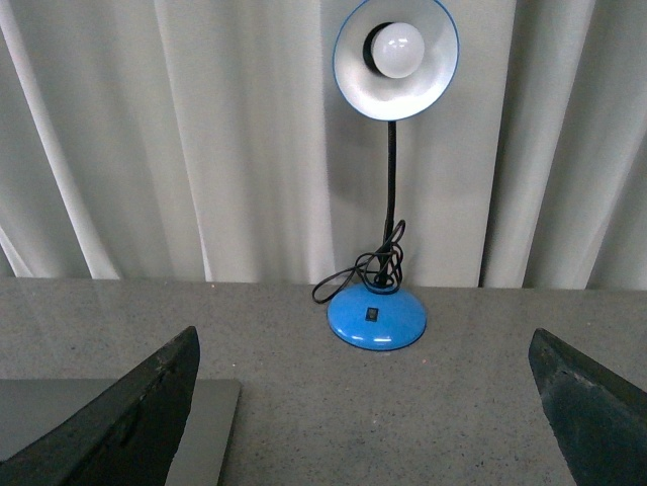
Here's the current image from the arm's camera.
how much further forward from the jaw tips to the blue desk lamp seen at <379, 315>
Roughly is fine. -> Only counting the approach direction, the blue desk lamp seen at <379, 315> is forward of the fingertip plane by 34 cm.
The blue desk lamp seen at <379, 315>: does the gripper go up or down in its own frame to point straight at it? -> In the gripper's frame, the vertical direction toward the blue desk lamp seen at <379, 315> is down.
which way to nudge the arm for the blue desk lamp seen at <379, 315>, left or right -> With respect to the fingers, the blue desk lamp seen at <379, 315> is located on the right.
